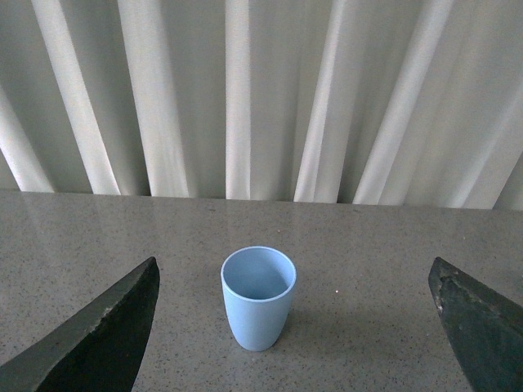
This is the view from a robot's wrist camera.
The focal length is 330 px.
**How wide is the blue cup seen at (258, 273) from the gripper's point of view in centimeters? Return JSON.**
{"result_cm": 7.0}

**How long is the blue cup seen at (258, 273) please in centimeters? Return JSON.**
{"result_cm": 11.7}

